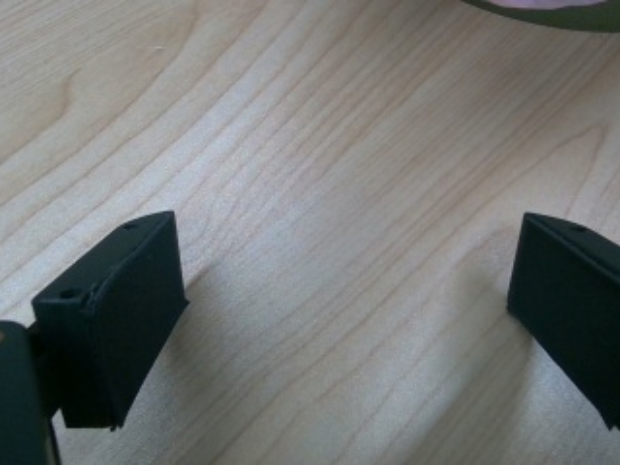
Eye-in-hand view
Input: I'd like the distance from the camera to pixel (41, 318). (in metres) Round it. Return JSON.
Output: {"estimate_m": 0.06}
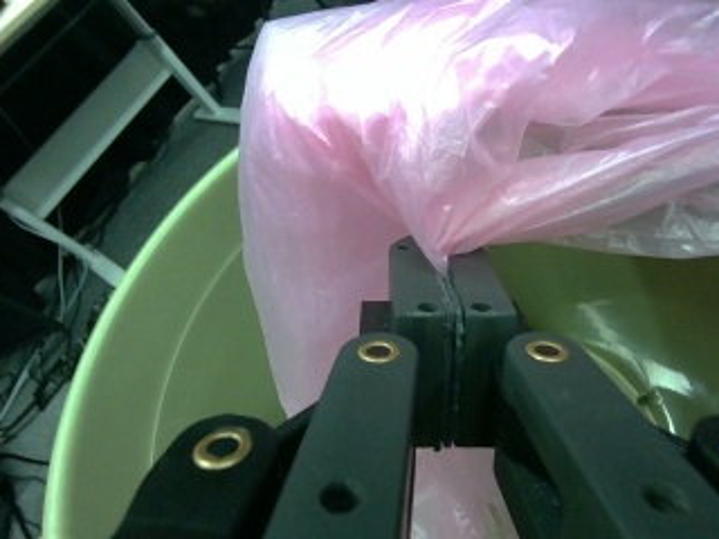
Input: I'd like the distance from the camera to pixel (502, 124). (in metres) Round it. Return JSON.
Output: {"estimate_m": 0.10}
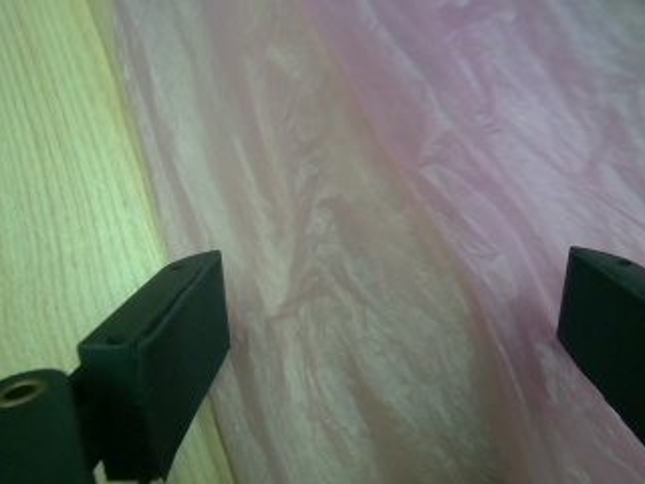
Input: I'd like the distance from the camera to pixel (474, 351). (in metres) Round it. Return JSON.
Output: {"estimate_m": 0.11}
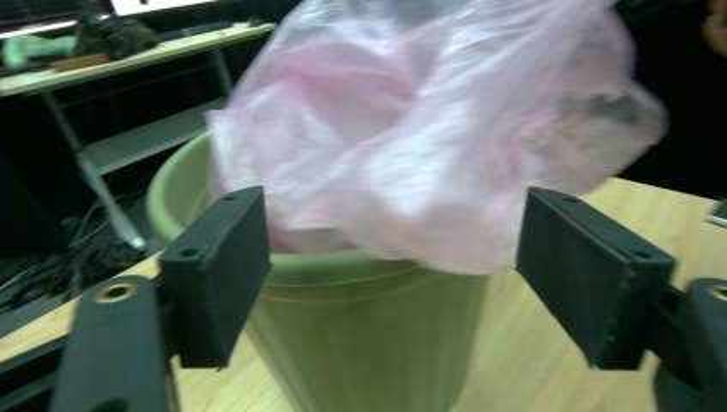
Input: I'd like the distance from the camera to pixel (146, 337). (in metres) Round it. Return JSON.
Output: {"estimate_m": 0.05}
